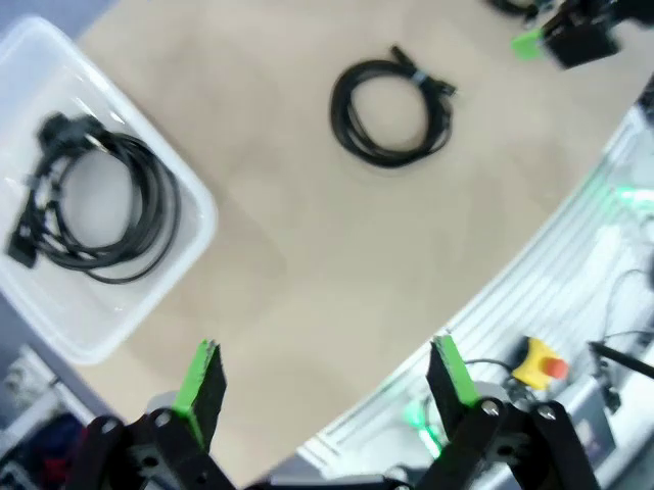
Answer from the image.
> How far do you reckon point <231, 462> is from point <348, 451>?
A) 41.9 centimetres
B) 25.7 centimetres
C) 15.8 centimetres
B)
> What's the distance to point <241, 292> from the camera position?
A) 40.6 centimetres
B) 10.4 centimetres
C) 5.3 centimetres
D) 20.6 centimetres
A)
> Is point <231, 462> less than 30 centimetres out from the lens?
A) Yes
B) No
B)
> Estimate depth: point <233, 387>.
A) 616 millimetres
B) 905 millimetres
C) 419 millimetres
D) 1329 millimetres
C)
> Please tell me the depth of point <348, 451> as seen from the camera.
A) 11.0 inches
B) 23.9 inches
B)
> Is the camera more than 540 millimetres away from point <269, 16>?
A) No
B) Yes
A)
